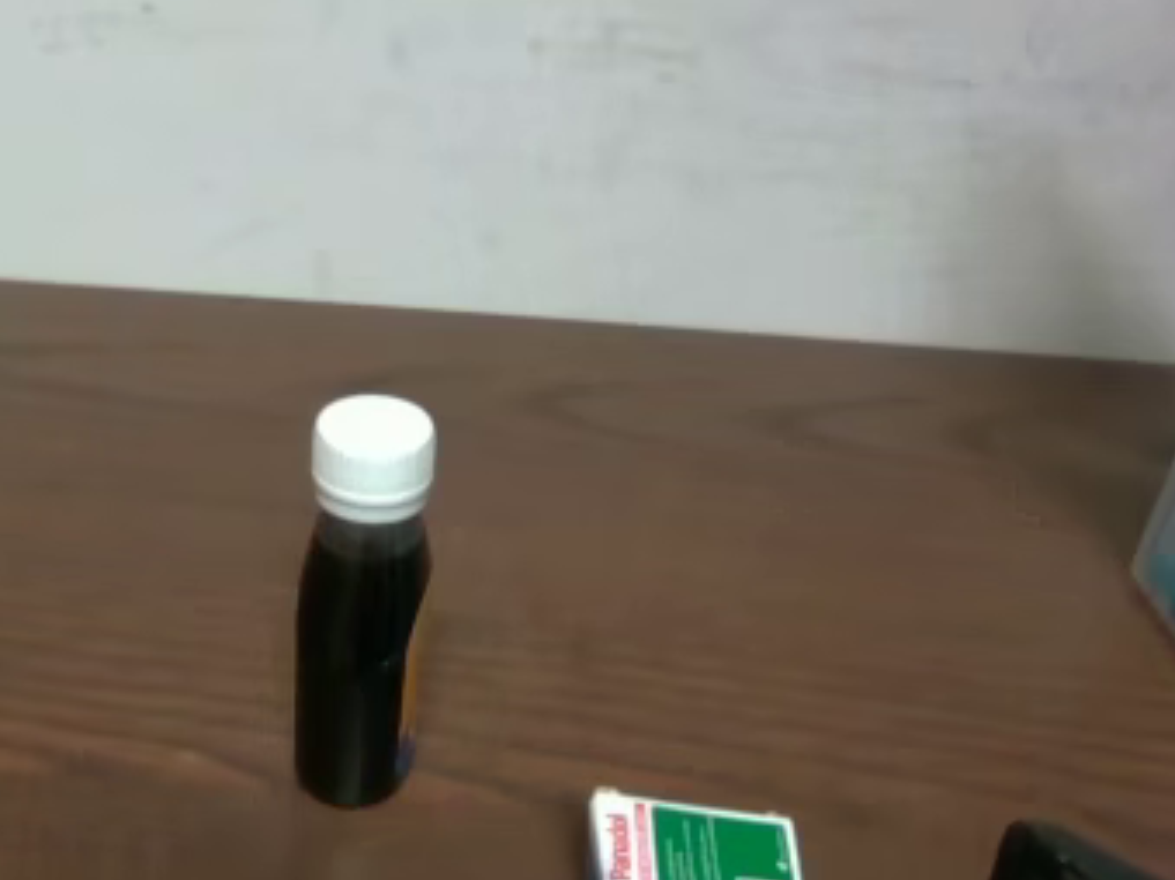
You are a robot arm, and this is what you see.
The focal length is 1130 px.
The width across the small dark bottle at pixel (365,576) works out to 3.1 cm.
The width across the white cap works out to 2.8 cm.
